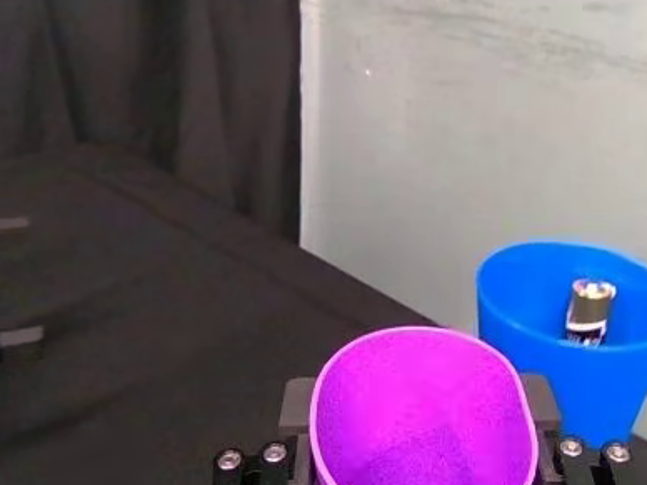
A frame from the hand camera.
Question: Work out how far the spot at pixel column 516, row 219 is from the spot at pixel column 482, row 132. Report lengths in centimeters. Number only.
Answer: 10.9

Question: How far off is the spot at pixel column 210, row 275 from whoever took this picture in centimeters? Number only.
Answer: 55.6

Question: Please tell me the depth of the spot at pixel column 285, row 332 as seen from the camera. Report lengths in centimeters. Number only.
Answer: 48.7

